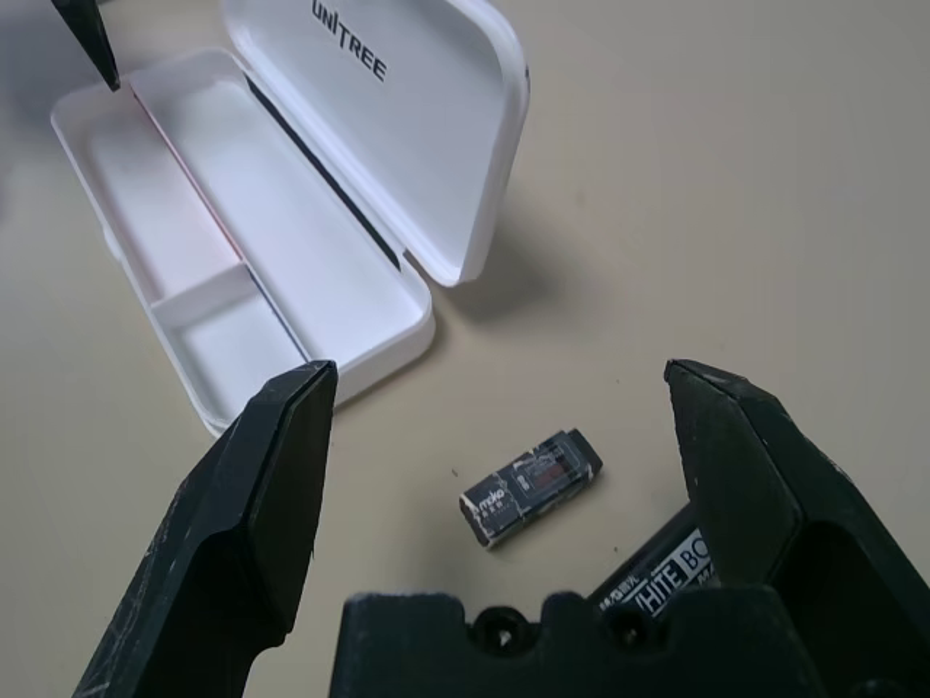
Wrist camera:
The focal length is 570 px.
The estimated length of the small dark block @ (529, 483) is 4cm.
